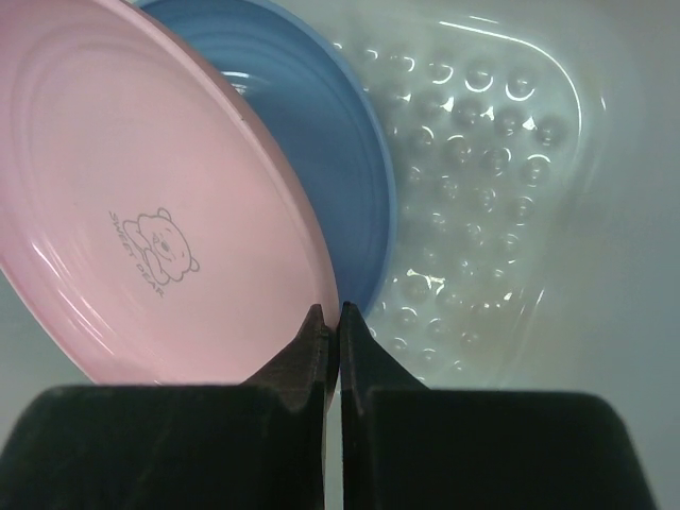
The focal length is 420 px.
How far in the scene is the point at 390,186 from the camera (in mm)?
200

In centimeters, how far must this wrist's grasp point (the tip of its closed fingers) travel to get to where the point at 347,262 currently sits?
7.2

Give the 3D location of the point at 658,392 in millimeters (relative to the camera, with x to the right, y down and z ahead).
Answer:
(152, 64, 198)

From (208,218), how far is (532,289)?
0.148 meters

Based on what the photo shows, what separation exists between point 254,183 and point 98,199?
0.312ft

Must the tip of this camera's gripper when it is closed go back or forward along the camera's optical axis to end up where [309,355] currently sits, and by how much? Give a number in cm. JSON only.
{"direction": "back", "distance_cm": 5.4}

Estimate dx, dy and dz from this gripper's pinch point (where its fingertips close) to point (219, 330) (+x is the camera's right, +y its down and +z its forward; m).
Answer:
(-0.052, 0.012, 0.034)

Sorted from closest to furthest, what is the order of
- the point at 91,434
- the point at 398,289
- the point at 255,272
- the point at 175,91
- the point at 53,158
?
the point at 91,434 → the point at 175,91 → the point at 255,272 → the point at 53,158 → the point at 398,289

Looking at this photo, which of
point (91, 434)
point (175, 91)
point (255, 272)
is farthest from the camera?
point (255, 272)

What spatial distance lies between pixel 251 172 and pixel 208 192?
2.7cm

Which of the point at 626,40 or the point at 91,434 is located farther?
the point at 626,40

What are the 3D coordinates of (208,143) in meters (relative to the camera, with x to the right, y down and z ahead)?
(-0.043, -0.038, 0.137)

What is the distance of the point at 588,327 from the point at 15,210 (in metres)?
0.282

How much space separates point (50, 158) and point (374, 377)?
7.01 inches

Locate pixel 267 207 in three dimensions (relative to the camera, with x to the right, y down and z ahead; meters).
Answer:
(-0.024, -0.017, 0.137)

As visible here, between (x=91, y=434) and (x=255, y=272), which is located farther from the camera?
(x=255, y=272)

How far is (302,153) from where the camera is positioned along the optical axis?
0.687 feet

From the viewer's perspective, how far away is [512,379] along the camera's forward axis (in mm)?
216

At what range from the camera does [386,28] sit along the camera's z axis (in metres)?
0.190

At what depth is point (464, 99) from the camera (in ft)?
0.617

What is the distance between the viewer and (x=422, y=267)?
214mm

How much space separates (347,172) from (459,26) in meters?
0.080

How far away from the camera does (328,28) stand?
19.7 centimetres

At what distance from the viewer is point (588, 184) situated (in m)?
0.182

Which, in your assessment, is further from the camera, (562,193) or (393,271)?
(393,271)

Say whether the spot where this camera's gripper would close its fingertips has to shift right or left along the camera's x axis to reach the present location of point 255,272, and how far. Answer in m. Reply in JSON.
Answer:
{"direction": "left", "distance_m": 0.030}

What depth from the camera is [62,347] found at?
0.221 metres
